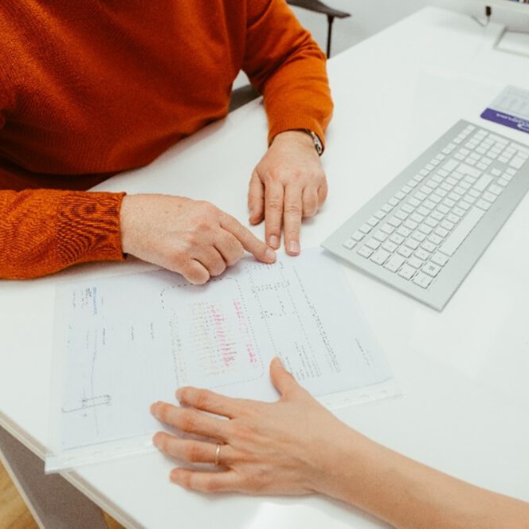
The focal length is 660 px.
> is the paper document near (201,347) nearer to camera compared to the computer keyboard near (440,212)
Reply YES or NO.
YES
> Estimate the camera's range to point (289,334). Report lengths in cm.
69.7 cm
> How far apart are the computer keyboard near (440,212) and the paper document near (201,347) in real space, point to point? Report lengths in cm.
34.9 cm
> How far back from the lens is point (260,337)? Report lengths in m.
0.692 m
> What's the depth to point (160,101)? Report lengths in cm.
91.1 cm
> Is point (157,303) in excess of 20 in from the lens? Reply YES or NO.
YES
